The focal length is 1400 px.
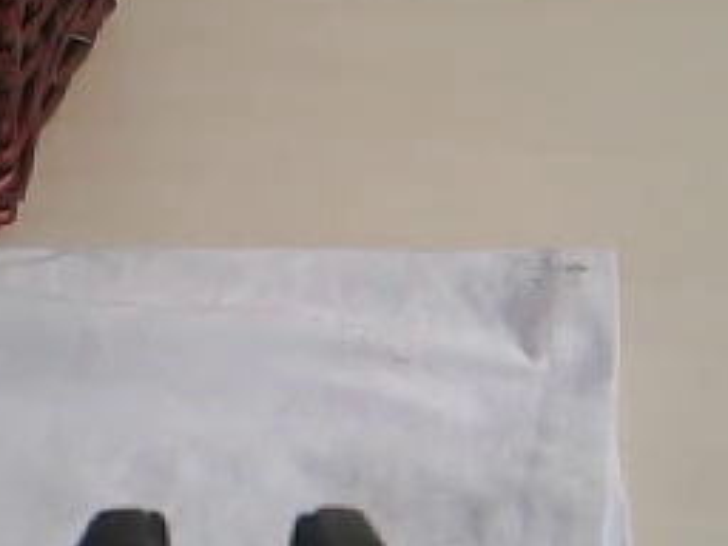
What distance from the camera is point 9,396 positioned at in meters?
0.401

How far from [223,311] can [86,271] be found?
0.050 metres

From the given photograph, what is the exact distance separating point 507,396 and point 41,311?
147 mm

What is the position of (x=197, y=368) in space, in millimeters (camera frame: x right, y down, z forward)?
(-50, 29, 419)

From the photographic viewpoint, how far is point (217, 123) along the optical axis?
0.542 metres

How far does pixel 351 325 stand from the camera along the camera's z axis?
44.1cm

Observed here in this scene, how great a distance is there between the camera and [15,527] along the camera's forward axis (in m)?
0.362

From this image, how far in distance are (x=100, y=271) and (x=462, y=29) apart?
0.768 ft

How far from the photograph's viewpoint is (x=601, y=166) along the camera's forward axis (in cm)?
52.9

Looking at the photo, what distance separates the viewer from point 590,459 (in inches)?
15.67

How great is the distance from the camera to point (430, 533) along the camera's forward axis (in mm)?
371

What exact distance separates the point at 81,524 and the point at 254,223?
15.2cm

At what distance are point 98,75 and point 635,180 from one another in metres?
0.219

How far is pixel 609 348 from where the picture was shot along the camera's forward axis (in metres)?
0.440

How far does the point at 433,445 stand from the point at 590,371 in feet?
0.197

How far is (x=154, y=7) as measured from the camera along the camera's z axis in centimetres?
62.7

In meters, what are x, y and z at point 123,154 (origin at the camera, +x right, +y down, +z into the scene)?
(-0.090, -0.044, 0.519)

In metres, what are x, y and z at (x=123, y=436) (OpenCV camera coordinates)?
(-0.068, 0.046, 0.393)
